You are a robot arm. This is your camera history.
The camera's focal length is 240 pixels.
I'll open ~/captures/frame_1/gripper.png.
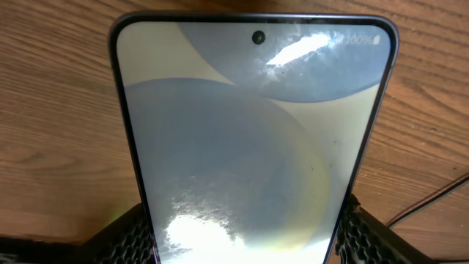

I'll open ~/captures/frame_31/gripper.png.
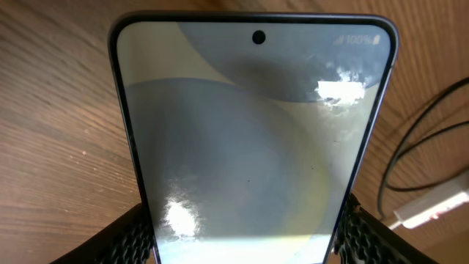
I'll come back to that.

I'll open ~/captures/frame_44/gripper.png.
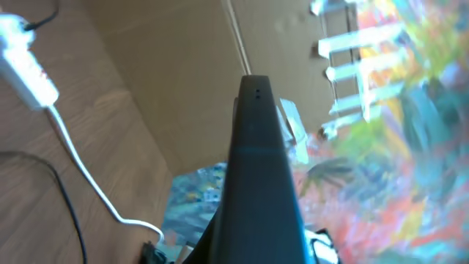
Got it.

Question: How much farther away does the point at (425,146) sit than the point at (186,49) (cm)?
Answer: Approx. 28.2cm

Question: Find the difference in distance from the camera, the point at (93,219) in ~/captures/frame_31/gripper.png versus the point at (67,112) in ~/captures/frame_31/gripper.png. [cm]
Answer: Approx. 8.1cm

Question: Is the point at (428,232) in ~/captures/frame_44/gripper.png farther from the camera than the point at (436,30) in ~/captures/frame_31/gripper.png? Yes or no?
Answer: Yes

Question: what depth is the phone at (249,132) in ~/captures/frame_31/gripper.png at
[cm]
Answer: Approx. 7.1cm

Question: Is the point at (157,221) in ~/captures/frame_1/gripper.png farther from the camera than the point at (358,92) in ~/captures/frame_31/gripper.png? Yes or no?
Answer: Yes

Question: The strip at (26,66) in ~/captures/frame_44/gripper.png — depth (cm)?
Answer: Approx. 41.9cm

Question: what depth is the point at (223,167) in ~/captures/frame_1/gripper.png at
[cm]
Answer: Approx. 7.7cm

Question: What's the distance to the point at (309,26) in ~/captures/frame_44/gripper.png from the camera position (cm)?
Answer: Approx. 83.9cm

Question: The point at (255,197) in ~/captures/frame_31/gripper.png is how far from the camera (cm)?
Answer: Approx. 8.4cm

